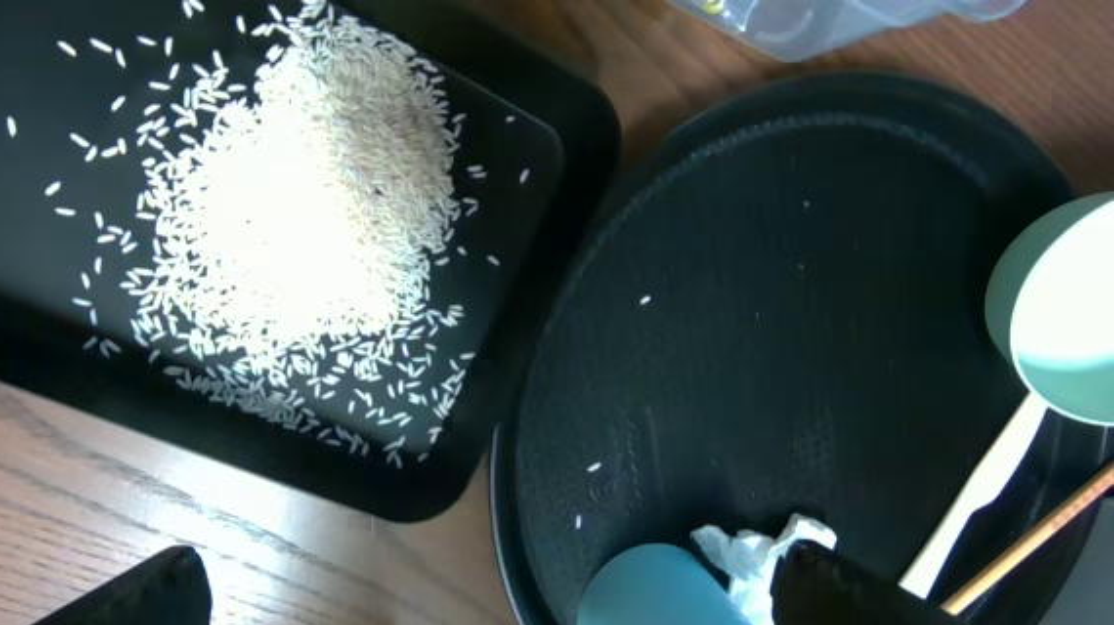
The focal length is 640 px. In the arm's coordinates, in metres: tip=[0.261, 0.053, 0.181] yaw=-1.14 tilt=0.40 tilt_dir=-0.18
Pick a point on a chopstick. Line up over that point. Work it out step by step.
Chopstick: pixel (964, 594)
Spot straight below the gripper: (388, 374)
Error right in the image ≈ 0.319 m
Error up in the image ≈ -0.134 m
Image right, in the arm's axes = (cos(yaw), sin(yaw)) = (cos(-1.14), sin(-1.14)) = (0.418, -0.909)
Image up, in the arm's axes = (-sin(yaw), cos(yaw)) = (0.909, 0.418)
Move = error right * image right + error up * image up = 0.319 * (0.418, -0.909) + (-0.134) * (0.909, 0.418) = (0.012, -0.346) m
Target = tip + move = (0.261, 0.053) + (0.012, -0.346) = (0.273, -0.293) m
Distance to move = sqrt(0.012^2 + (-0.346)^2) = 0.346 m
Lined up already (within 0.02 m)? 0.346 >= 0.02, so no
